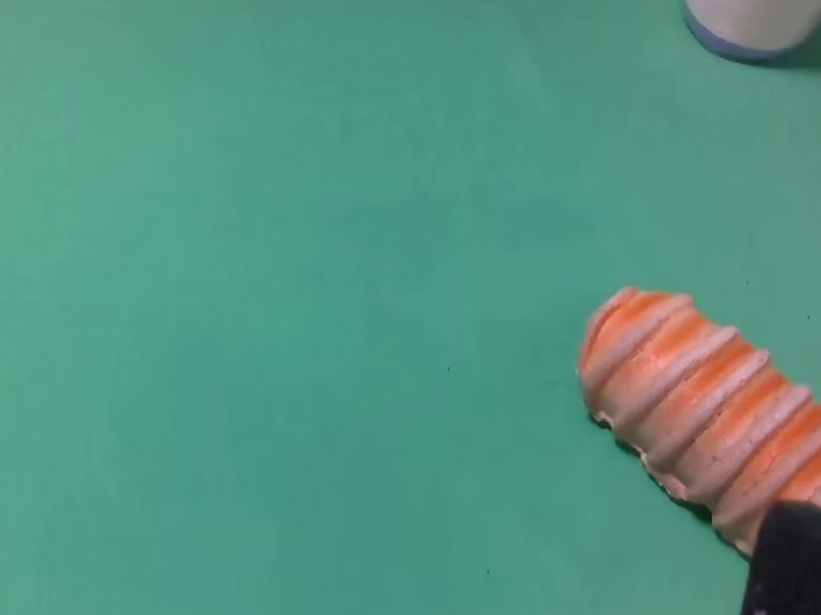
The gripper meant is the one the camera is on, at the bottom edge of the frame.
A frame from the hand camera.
Tell me whether the loaf at pixel 706,414 is left or right of the end effector. Reply in plain English.
Answer:
Right, as far as I can tell.
What is the remaining forward travel for the fingers to reach the loaf at pixel 706,414? Roughly is fine. Reply in plain English.
Answer:
About 22cm.
